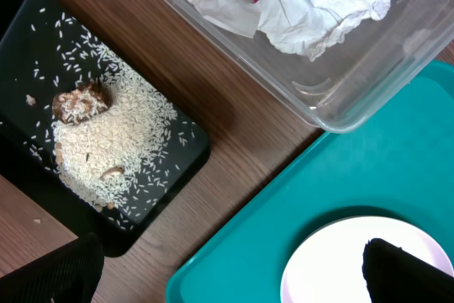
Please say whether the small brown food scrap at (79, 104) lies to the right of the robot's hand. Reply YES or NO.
NO
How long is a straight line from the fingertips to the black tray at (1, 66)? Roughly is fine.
366 millimetres
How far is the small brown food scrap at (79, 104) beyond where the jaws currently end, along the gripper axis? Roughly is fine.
206 millimetres
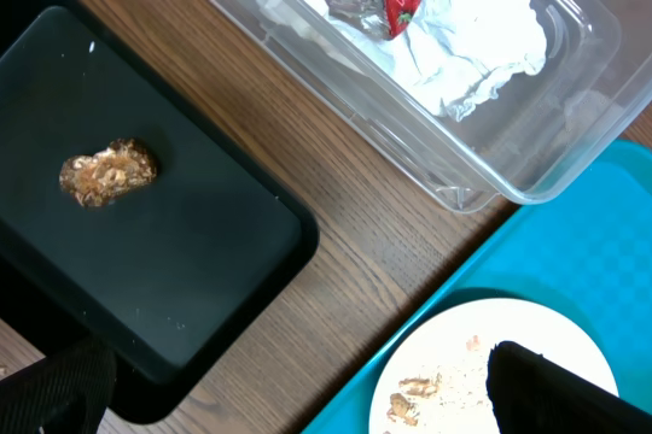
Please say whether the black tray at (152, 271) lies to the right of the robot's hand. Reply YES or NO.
NO
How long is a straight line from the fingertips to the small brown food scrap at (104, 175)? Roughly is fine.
226 millimetres
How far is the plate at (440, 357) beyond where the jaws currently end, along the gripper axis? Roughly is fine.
149 millimetres
